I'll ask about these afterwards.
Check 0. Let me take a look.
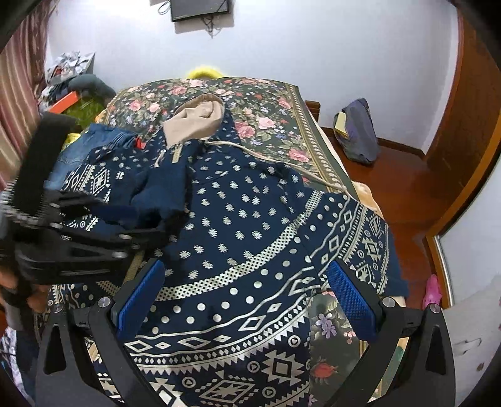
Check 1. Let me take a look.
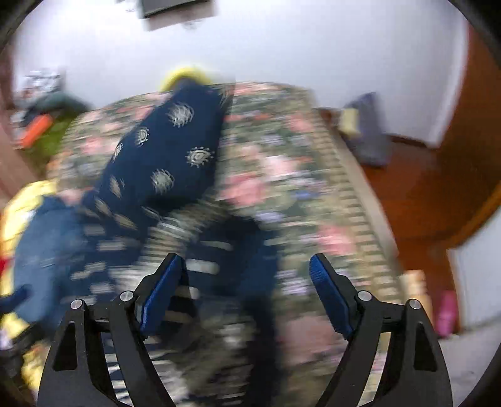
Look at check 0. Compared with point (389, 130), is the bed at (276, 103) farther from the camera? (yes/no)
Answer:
No.
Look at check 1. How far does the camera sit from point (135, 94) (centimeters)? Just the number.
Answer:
100.4
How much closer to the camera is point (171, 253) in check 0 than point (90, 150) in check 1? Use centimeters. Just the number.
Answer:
13.0
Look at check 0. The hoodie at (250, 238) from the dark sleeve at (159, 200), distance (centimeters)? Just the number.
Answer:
12.1
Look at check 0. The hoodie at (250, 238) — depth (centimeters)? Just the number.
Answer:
23.4
